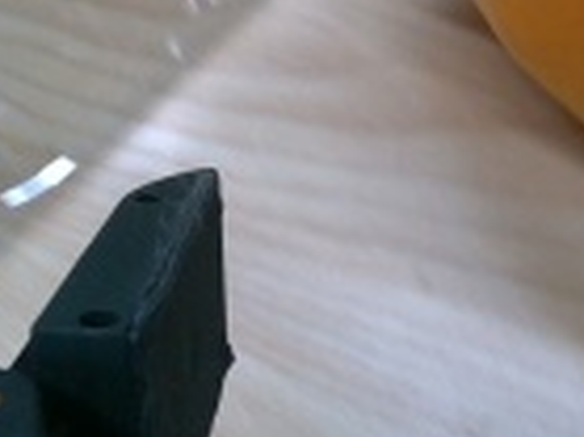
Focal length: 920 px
The spot at column 178, row 165 sits 21.5 cm from the camera.
For the spot at column 544, row 376 versus the spot at column 212, row 271, closer to the camera is the spot at column 212, row 271.
Between the spot at column 426, row 178 and the spot at column 476, row 426, the object deeper in the scene is the spot at column 426, row 178.
The image puts the spot at column 397, row 413 at a depth of 16.7 cm.
The camera is separated from the spot at column 447, row 300 by 18.1 cm.
